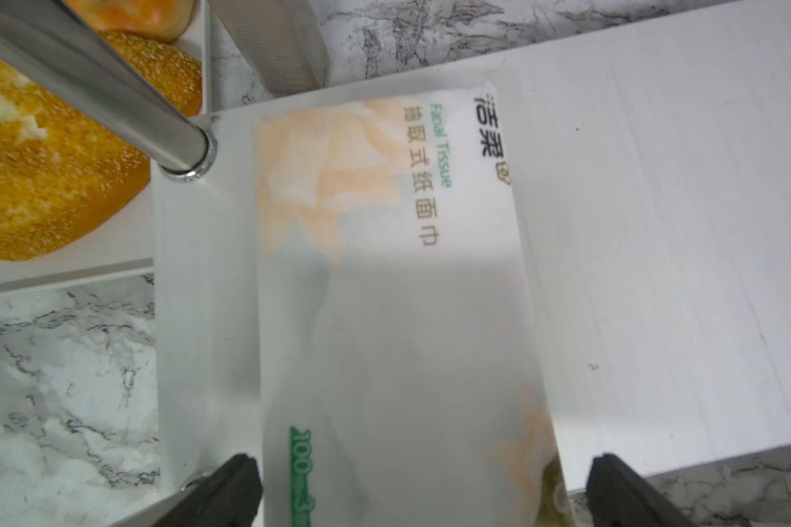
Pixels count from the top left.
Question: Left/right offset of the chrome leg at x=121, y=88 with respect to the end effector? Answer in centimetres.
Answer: 10 cm left.

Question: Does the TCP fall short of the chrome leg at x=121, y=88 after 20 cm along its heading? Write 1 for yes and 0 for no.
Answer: 0

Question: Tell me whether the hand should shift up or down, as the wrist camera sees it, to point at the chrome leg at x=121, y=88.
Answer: Up.

